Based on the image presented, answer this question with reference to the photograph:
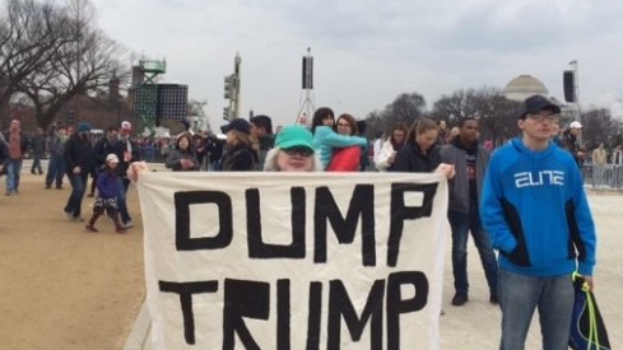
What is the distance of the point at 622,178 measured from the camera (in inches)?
1008

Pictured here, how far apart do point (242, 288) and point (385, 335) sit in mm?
816

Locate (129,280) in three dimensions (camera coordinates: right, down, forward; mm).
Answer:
(-2165, 1256, 8273)

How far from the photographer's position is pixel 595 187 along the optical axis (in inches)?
1023

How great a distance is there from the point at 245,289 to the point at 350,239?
64 cm

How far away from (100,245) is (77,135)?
3842 mm

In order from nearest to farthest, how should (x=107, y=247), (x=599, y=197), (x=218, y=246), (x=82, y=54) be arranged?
1. (x=218, y=246)
2. (x=107, y=247)
3. (x=599, y=197)
4. (x=82, y=54)

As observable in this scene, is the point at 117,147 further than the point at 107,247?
Yes

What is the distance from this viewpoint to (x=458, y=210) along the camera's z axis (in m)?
6.97

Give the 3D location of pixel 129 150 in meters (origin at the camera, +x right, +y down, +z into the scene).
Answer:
(-3.42, -0.45, 13.11)

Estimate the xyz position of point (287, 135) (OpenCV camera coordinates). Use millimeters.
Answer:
(-153, -249, 4430)

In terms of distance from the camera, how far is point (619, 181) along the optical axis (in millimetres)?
25625

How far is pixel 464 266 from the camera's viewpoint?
7205 mm

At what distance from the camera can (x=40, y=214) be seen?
13.6m

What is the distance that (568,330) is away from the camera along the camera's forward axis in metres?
4.11

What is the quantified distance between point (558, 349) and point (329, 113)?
3.91 meters

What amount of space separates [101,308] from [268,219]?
3739 millimetres

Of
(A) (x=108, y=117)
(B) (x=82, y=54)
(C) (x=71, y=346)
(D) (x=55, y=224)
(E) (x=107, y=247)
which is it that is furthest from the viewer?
(A) (x=108, y=117)

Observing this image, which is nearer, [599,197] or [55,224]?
[55,224]

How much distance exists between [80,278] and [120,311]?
64.6 inches

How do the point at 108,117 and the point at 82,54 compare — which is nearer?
the point at 82,54

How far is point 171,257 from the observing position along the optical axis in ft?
12.7

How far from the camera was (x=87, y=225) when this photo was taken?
39.2 ft
